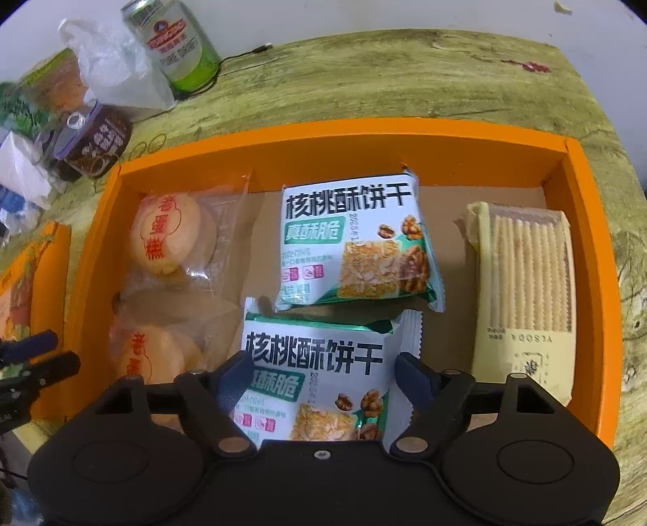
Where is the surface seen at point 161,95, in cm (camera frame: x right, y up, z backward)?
(-20.5, 23.8, -28.6)

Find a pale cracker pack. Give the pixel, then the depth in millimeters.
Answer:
[526,275], 124 millimeters

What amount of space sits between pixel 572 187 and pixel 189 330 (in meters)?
0.263

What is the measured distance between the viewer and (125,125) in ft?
1.029

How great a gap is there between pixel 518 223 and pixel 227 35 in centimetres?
39.7

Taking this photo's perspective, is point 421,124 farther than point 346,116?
No

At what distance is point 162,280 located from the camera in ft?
0.693

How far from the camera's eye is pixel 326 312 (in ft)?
0.619

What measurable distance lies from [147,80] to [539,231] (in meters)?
0.409

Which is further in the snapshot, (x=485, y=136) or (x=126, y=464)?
(x=485, y=136)

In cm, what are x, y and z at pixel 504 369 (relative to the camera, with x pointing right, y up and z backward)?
(8.2, -3.8, -11.6)

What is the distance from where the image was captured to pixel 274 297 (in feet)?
0.667

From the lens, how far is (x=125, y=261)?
236mm

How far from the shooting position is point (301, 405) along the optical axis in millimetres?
145

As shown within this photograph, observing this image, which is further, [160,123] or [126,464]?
[160,123]

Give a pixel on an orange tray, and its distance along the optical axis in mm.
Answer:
(344, 134), 167 mm

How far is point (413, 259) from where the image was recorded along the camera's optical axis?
0.502 ft

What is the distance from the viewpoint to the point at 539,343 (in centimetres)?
11.4

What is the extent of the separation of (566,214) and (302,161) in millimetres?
180
